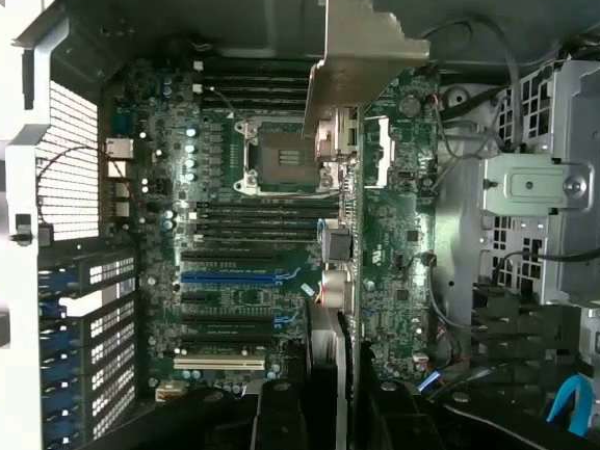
Looking through the camera, the drive cage located at (554, 191) is about 12.6 inches away.
Of the two, the surface at (595, 105) and the gpu located at (345, 285), the one nearest the camera is the gpu located at (345, 285).
Checking the surface at (309, 280) against the surface at (322, 326), the farther from the camera turns out to be the surface at (309, 280).
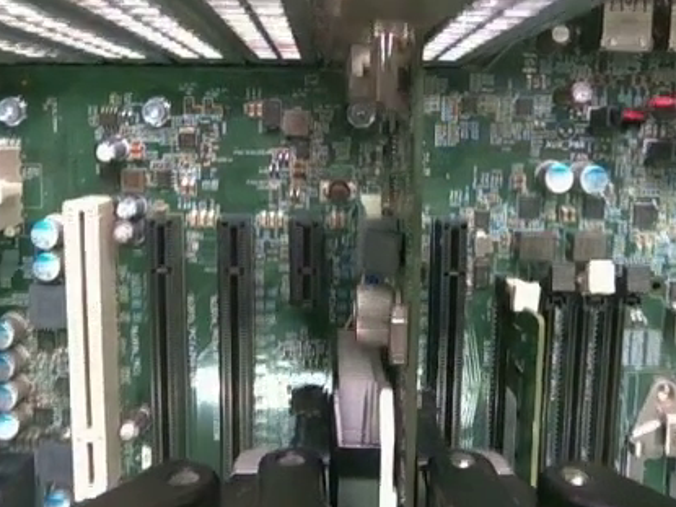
Looking through the camera, the surface at (618, 292) is about 7.0 inches away.
Of the two, the graphics card located at (365, 427) and the surface at (282, 385), the one nearest the camera is the graphics card located at (365, 427).
Checking the surface at (416, 22) against the green circuit board located at (250, 134), the farther from the camera turns out to be the green circuit board located at (250, 134).
